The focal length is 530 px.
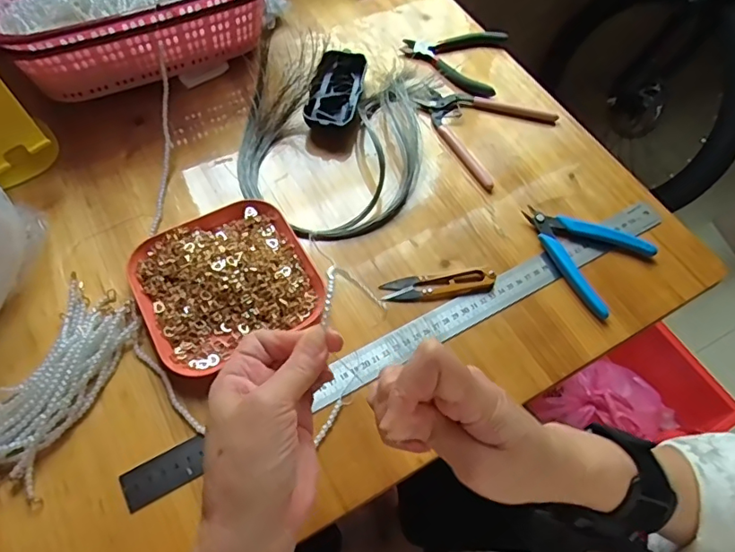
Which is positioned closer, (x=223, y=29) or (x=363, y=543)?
(x=223, y=29)

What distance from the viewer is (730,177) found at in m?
1.255

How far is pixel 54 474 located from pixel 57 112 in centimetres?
36.9

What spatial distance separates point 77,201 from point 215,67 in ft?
0.710

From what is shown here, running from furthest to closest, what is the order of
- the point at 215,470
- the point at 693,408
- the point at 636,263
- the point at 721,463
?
the point at 693,408 → the point at 636,263 → the point at 721,463 → the point at 215,470

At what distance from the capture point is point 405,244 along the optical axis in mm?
497

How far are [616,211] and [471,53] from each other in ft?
0.831

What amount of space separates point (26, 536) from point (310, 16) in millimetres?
602

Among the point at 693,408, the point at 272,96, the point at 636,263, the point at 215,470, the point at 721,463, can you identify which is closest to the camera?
the point at 215,470

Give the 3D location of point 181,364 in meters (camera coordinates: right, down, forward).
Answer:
(-0.149, 0.070, 0.426)

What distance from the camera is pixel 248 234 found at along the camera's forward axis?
0.483m

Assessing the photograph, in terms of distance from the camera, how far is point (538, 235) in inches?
19.80

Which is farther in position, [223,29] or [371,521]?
[371,521]

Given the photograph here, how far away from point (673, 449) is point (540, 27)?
4.169 ft

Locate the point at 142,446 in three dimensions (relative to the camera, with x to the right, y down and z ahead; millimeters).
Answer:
(-169, 129, 402)

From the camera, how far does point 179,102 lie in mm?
584

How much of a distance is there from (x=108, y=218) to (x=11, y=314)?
11.7 cm

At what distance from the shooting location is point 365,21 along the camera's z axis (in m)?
0.664

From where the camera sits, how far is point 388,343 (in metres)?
0.448

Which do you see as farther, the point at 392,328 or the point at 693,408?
the point at 693,408

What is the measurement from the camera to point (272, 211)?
49.8 cm

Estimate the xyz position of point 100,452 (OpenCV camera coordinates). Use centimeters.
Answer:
(-19.9, 13.2, 39.9)

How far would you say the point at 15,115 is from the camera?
0.472 metres
